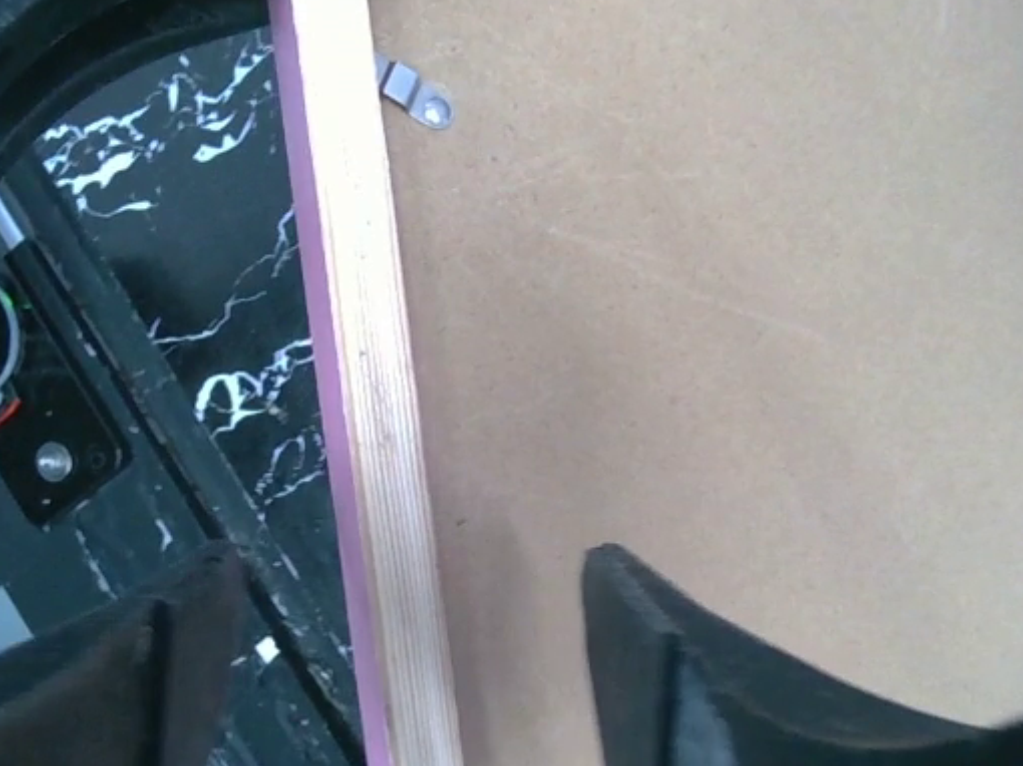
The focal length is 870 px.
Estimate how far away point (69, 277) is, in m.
0.437
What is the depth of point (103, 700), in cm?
9.5
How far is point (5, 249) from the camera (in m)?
0.446
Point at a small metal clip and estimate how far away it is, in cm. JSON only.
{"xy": [418, 97], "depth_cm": 17.7}
